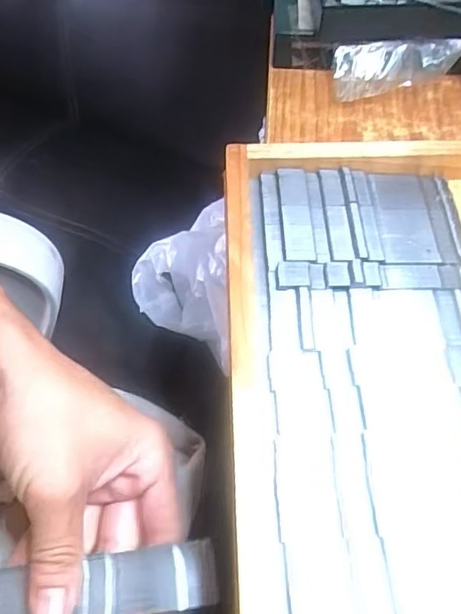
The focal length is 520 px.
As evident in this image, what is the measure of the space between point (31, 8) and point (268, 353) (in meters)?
0.858

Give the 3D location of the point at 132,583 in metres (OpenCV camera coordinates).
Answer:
(-0.047, 0.132, 0.252)

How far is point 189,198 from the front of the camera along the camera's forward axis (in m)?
0.942

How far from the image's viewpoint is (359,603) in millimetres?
195

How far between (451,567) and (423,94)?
301 mm

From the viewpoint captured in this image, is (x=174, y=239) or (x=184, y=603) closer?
(x=184, y=603)

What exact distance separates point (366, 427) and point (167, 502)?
110 millimetres

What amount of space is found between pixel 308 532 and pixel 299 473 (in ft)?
0.075

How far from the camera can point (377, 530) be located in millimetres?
208

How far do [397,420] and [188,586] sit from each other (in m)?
0.126

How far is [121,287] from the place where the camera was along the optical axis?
0.759 meters

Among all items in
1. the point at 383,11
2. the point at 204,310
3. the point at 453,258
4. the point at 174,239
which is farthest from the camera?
the point at 204,310

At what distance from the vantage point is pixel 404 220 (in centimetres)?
29.2

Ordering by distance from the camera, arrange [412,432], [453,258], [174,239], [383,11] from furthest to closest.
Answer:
[174,239], [383,11], [453,258], [412,432]

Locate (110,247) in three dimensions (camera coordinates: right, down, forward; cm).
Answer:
(-17.0, -8.4, 73.7)

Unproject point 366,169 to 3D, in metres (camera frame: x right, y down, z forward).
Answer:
(0.080, -0.081, 0.304)

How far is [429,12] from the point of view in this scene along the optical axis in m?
0.333

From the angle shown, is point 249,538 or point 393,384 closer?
point 249,538

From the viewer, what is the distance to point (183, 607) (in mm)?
245

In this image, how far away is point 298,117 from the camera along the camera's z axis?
35.5cm

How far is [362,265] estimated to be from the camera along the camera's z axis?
0.270 m

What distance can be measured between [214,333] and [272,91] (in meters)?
0.355

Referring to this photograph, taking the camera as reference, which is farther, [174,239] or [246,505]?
[174,239]
